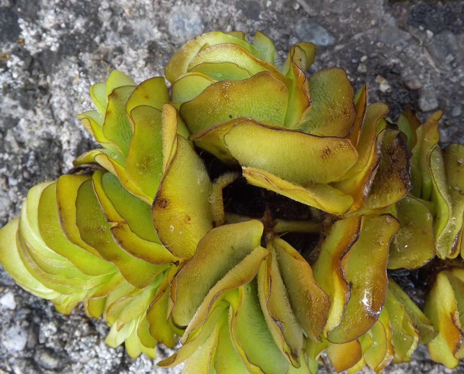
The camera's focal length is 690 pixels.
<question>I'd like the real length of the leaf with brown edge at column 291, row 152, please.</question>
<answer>About 2.3 centimeters, I think.</answer>
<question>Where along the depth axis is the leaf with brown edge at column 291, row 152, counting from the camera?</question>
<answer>12.2 centimeters, roughly.</answer>
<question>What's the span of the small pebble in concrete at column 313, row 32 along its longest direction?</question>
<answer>Around 1.0 centimeters, longest side.</answer>
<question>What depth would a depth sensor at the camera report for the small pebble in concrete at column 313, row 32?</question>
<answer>Around 16.2 centimeters.</answer>
